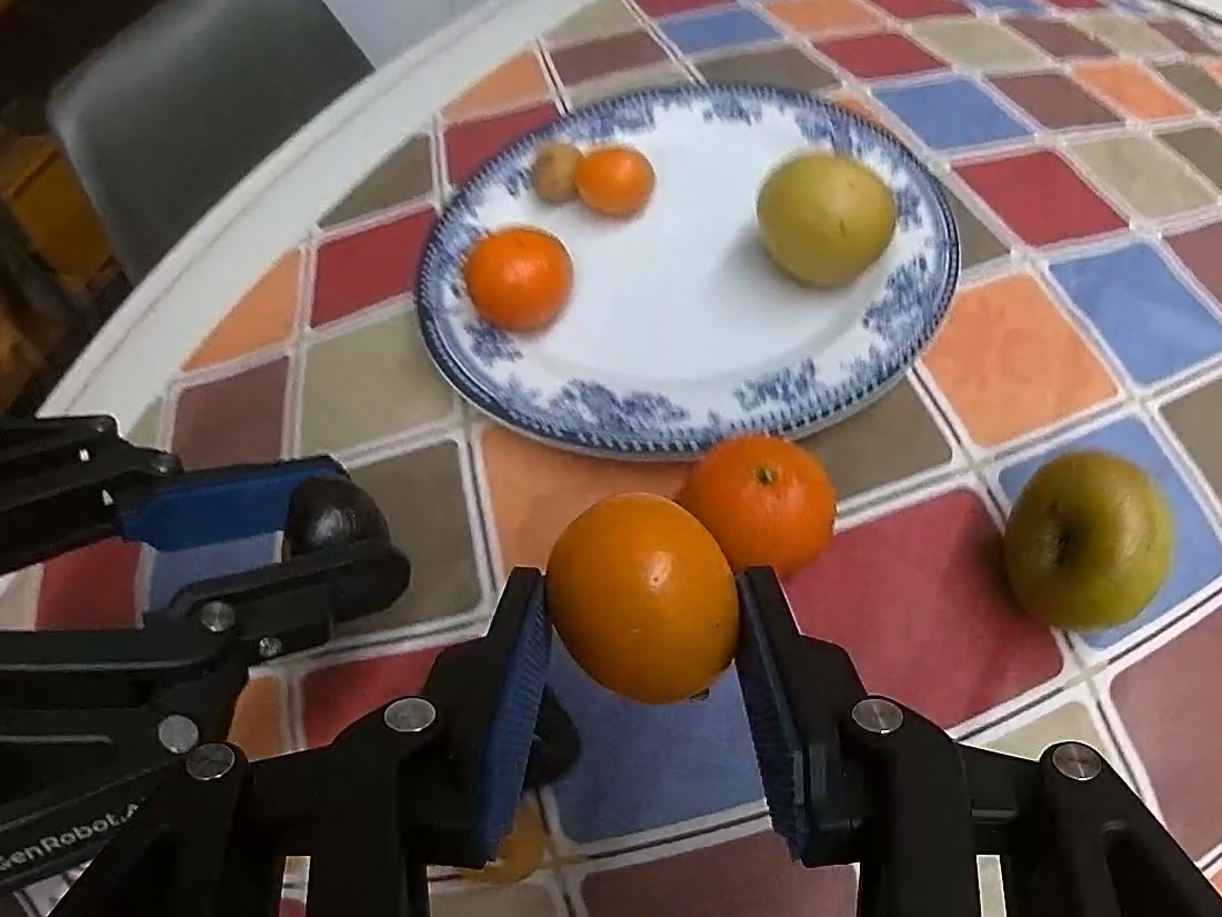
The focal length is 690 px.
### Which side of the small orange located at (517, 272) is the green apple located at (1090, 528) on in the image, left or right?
right

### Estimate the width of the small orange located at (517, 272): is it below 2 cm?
Nope

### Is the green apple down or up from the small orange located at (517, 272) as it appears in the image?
down

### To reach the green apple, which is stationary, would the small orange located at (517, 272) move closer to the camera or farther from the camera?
closer

